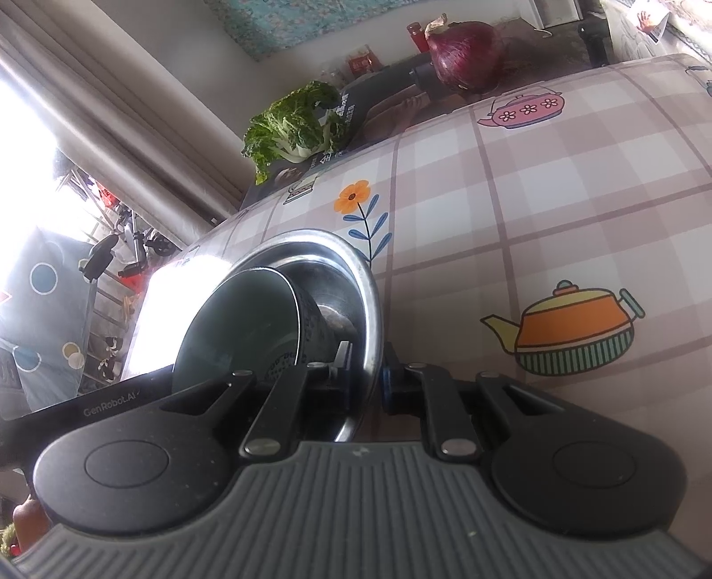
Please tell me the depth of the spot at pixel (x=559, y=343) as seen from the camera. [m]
Approximately 0.125 m.
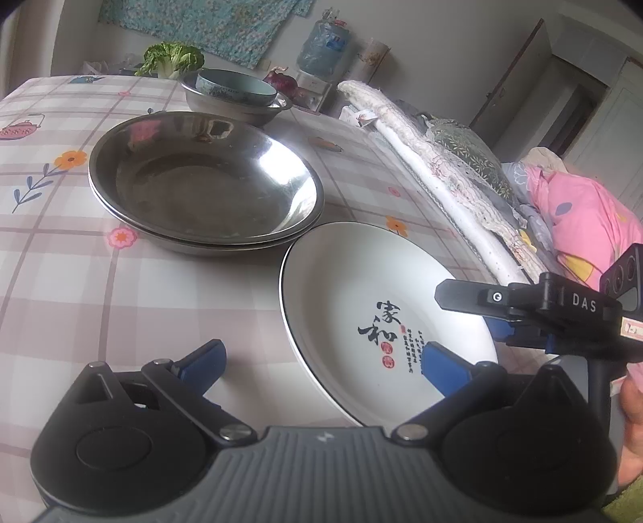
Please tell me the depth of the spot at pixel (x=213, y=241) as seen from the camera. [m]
Approximately 0.156 m.
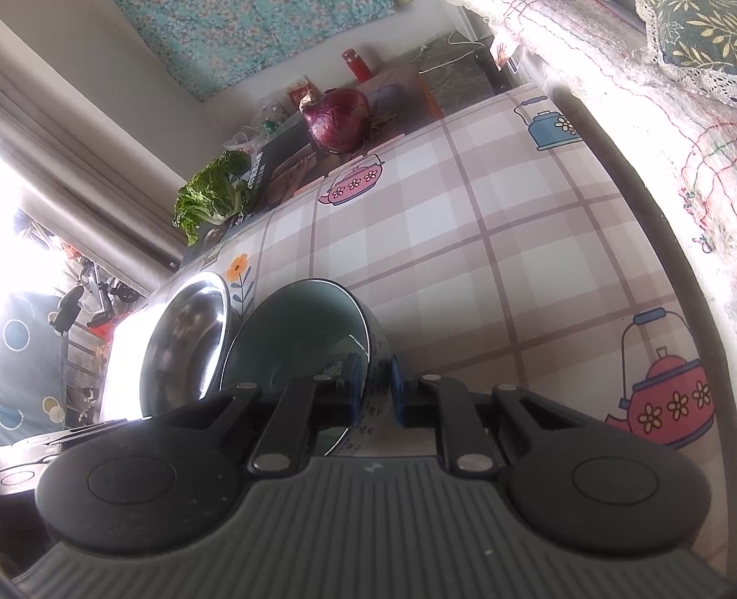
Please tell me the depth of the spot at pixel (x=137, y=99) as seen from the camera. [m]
Approximately 1.236 m.
